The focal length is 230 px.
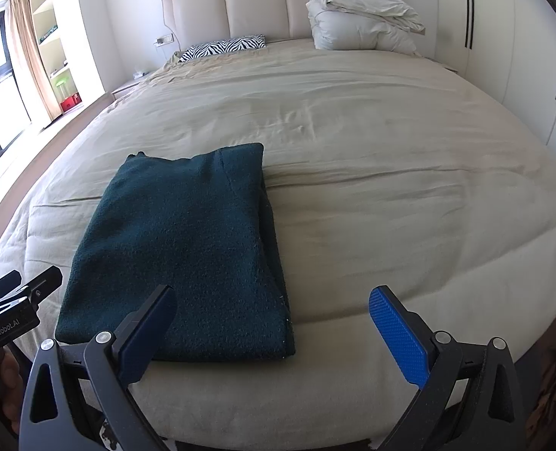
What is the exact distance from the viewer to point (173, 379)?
0.495 ft

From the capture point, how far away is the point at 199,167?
10.49 inches

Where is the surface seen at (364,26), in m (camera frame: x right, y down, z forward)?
(0.487, -1.084, 0.869)

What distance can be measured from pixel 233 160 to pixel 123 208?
0.141 metres

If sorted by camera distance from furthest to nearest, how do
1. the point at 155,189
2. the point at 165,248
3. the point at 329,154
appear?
the point at 329,154
the point at 155,189
the point at 165,248

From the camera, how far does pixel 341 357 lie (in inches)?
6.23

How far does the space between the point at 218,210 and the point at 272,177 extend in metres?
0.108

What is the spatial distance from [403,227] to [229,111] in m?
0.429

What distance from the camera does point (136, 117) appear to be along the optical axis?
0.545 meters

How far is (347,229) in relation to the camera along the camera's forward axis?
9.32 inches

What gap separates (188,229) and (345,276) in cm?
15.0

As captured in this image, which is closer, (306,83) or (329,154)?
(329,154)

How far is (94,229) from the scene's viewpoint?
0.199 metres

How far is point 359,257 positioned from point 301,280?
61 mm

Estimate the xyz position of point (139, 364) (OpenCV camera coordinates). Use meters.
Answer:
(-0.052, 0.054, 0.066)

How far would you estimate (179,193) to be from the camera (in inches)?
9.17

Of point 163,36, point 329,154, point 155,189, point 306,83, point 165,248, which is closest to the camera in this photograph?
point 165,248

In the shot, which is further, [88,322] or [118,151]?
[118,151]

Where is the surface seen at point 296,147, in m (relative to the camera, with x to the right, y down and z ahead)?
(0.029, -0.120, 0.346)

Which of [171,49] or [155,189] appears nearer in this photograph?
[155,189]

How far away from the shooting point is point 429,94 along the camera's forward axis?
0.513m

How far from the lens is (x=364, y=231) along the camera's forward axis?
0.233 m

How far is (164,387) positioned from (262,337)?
0.345 ft
